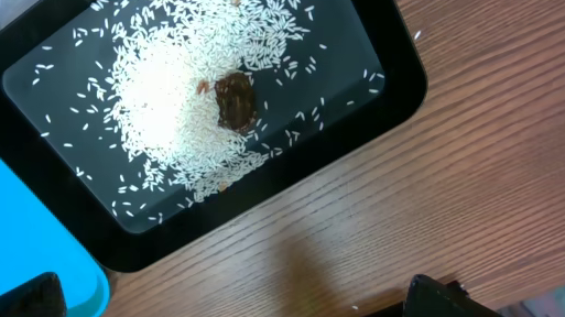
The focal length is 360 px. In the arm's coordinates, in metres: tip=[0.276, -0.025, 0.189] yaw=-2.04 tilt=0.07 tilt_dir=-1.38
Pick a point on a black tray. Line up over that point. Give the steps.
Black tray: at (129, 241)
Going straight down, the gripper lands at: (220, 117)
Gap right in the image ~ -0.079 m
Gap up in the image ~ -0.112 m
Image right, in the arm's axes = (cos(yaw), sin(yaw)) = (cos(-2.04), sin(-2.04)) = (-0.452, -0.892)
Image up, in the arm's axes = (-sin(yaw), cos(yaw)) = (0.892, -0.452)
Move = gap right * image right + gap up * image up = -0.079 * (-0.452, -0.892) + (-0.112) * (0.892, -0.452) = (-0.064, 0.121) m
Target = tip + move = (0.276, -0.025) + (-0.064, 0.121) = (0.212, 0.096) m
Distance to move = sqrt((-0.064)**2 + 0.121**2) = 0.137 m
Lined up before the move (within 0.02 m)? 0.137 >= 0.02, so no
